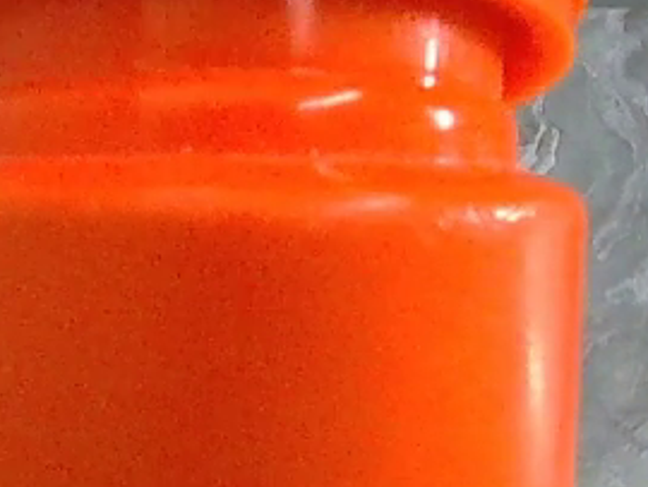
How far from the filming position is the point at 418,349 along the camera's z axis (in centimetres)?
5.1

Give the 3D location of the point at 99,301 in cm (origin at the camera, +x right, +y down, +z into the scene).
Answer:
(-1.2, 0.3, 4.9)

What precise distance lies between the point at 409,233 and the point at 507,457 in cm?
1.5

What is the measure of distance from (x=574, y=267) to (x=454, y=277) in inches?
0.47

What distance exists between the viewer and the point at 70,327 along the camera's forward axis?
0.162 feet

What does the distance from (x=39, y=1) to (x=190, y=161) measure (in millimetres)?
14

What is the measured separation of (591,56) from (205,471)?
22.26 inches

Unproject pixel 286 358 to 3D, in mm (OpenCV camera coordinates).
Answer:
(-2, 6, 49)

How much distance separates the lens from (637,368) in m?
0.41

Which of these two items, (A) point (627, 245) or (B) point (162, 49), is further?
(A) point (627, 245)

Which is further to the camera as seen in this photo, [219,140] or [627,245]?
[627,245]

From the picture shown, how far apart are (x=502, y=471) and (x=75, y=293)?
26mm

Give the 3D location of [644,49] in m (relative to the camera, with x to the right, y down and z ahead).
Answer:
(0.186, -0.114, 0.580)

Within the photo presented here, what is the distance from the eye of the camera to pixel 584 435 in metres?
0.39

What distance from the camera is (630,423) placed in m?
0.39

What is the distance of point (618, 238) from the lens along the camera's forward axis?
467 mm

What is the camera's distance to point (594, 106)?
54.1 centimetres

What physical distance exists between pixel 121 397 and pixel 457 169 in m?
0.02

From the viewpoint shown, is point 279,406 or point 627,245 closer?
point 279,406

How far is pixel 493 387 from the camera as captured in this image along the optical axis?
54 mm

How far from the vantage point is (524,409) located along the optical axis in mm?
56
